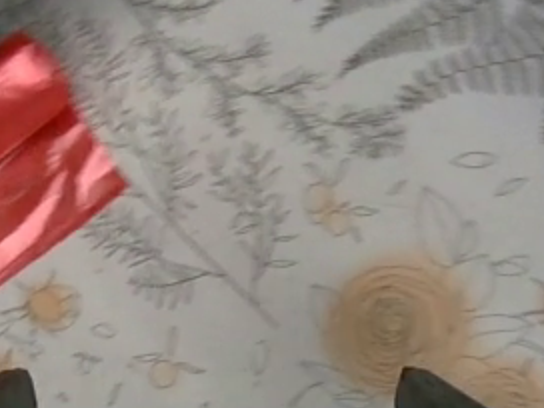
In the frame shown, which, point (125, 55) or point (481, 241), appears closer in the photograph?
point (481, 241)

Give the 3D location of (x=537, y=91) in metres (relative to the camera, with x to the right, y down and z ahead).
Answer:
(0.081, -0.034, 0.250)

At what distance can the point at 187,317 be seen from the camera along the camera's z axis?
259 mm

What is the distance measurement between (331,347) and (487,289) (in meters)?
0.051

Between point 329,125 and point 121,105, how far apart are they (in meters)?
0.073

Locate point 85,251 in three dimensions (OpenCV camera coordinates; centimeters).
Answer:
(-6.5, 1.6, 26.9)

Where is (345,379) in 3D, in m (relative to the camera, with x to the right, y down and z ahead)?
(0.023, 0.055, 0.246)

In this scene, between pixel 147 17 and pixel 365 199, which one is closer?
pixel 365 199

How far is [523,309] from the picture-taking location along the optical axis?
24.0cm

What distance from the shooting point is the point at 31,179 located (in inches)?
10.75

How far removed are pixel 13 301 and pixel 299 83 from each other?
124 mm

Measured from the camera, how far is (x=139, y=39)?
10.97 inches

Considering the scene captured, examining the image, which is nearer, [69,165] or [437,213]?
[437,213]

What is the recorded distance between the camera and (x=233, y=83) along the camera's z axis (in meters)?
0.269

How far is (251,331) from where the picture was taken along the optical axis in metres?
0.254

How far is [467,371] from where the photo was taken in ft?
0.785

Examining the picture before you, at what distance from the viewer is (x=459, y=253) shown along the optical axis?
246 millimetres

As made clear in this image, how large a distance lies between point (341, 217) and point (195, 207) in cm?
4.9

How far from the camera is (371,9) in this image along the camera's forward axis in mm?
264

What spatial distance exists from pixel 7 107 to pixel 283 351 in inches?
4.81
